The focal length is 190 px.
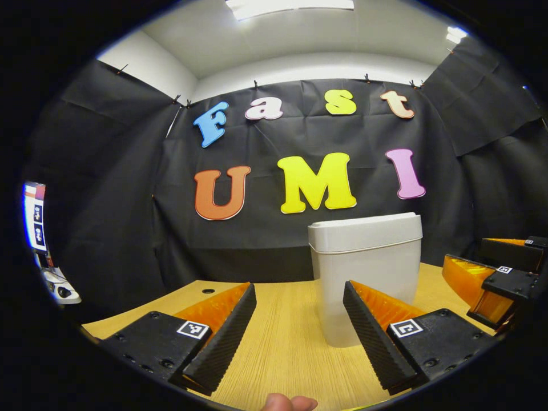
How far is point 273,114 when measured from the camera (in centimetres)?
90.3

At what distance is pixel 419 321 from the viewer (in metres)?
0.051

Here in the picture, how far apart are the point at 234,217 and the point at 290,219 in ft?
0.837

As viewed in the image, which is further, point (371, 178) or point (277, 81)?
point (277, 81)

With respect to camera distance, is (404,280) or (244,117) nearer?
(404,280)

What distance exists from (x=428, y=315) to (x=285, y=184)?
78.5cm

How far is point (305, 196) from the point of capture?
0.794 metres

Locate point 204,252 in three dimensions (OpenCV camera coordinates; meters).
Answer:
(-0.337, 0.243, 0.796)

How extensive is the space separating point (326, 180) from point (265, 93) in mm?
738

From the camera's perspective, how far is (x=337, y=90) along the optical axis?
0.850 m

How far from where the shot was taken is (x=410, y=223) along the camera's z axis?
0.218m

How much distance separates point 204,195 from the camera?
860 mm

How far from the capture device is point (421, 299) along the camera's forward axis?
1.037 feet

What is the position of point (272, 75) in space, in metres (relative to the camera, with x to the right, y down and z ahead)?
(-0.066, -1.039, 0.975)

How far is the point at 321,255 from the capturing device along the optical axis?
24.5cm

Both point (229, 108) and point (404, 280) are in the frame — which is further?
point (229, 108)

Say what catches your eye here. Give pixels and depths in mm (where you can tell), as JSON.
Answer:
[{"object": "garbage bin", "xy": [365, 274], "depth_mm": 219}, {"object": "wooden table", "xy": [282, 348]}, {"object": "lit screen", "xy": [33, 217]}]

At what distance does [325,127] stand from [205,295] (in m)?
1.017
